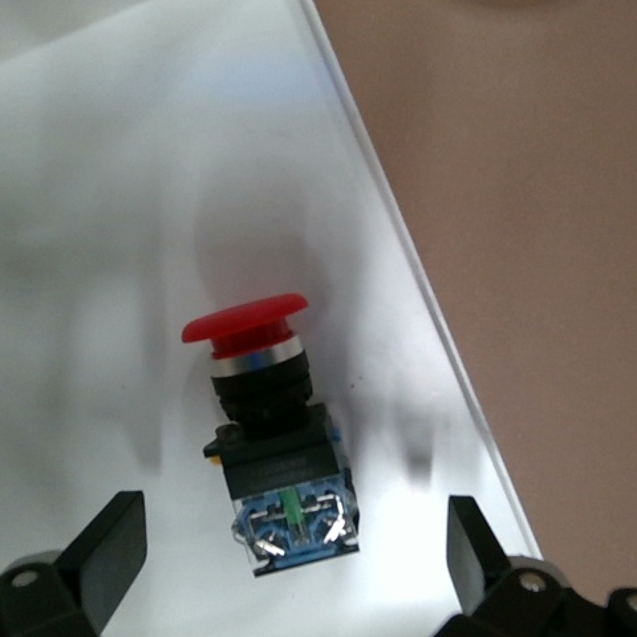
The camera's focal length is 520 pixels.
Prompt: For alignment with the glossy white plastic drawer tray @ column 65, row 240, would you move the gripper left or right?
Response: Pretty sure it's left.

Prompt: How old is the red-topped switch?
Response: Can't tell from the photo

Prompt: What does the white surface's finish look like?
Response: Smooth and glossy, with blurry reflections

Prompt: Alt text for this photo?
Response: A red mushroom-head push button switch lies on a glossy white surface between two black gripper fingers.

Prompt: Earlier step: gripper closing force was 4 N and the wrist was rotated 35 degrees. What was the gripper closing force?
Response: The gripper closing force was 4 N.

